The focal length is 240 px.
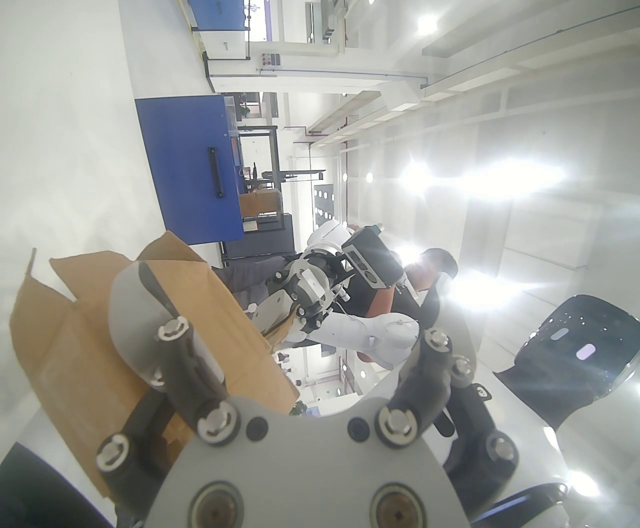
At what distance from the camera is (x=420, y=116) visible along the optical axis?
5.378 metres

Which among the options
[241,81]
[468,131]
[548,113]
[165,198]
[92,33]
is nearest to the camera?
[92,33]

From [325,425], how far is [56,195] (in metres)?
0.386

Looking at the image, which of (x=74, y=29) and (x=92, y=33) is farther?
(x=92, y=33)

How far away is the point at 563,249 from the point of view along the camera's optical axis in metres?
3.063

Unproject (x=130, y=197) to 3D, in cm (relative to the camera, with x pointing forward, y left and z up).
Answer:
(44.4, 34.4, 12.8)

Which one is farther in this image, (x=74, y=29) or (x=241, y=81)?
(x=241, y=81)

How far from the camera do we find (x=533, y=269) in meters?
3.427

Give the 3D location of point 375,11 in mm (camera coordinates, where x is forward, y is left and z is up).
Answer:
(4853, -1421, 5533)

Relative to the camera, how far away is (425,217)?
5.108 metres

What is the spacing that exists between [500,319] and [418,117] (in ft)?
15.222

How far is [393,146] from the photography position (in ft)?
19.627

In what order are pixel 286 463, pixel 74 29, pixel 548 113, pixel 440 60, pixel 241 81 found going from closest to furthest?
pixel 286 463 → pixel 74 29 → pixel 548 113 → pixel 440 60 → pixel 241 81

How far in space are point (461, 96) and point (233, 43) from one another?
15.405 feet

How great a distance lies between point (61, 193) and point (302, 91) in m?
7.175

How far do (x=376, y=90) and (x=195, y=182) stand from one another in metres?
6.897

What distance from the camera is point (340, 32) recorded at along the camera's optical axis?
17.450ft

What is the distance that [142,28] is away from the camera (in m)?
2.139

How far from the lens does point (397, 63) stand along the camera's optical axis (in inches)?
212.09

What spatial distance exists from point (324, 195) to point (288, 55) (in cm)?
360.7

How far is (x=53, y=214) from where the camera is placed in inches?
10.06

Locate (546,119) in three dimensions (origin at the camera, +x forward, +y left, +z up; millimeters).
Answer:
(3147, -3400, 2089)

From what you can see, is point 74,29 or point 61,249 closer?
point 61,249
